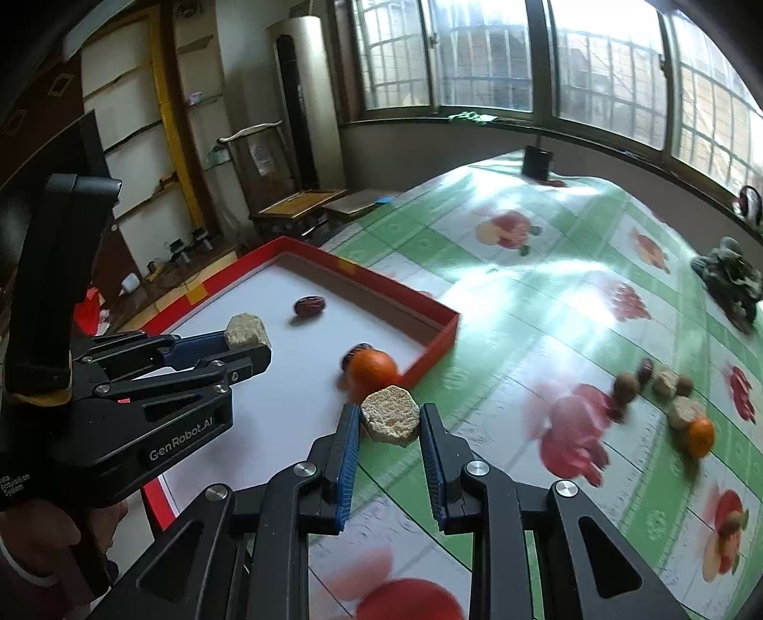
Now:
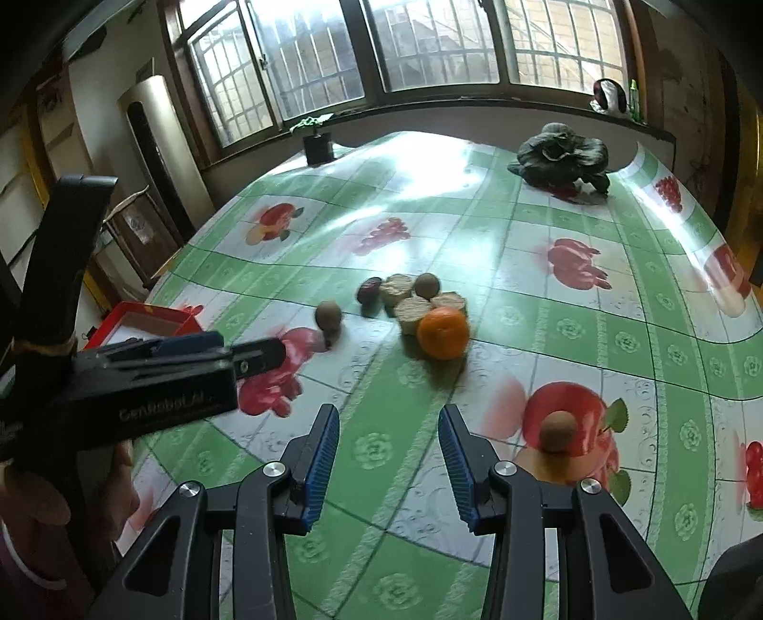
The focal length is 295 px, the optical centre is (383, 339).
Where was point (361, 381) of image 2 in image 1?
[649, 462]
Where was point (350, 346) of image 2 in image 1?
[637, 423]
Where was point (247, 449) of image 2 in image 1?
hidden
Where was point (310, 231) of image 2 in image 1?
[550, 259]
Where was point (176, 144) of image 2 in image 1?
[321, 90]
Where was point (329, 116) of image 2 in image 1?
[493, 118]
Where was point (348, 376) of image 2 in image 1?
[641, 454]
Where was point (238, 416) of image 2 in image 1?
[543, 475]
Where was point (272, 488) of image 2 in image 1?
on the gripper
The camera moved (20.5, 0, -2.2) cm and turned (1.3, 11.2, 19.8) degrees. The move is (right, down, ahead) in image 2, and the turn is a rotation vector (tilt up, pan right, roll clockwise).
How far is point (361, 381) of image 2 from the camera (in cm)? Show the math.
Match in image 1: (649, 462)
Lens distortion: too large to triangulate
Depth ≈ 19.8 cm
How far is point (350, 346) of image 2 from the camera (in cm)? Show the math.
Match in image 1: (637, 423)
Lens distortion: too large to triangulate
Depth ≈ 22.1 cm
